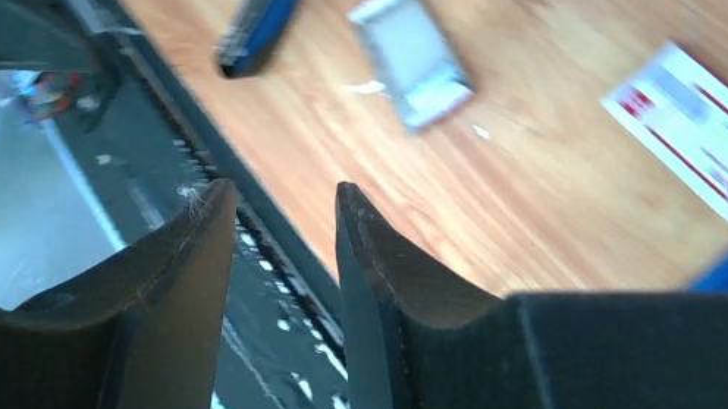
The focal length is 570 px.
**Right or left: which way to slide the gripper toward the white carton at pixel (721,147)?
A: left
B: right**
B: right

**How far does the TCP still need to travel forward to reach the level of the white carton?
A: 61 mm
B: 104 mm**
A: 61 mm

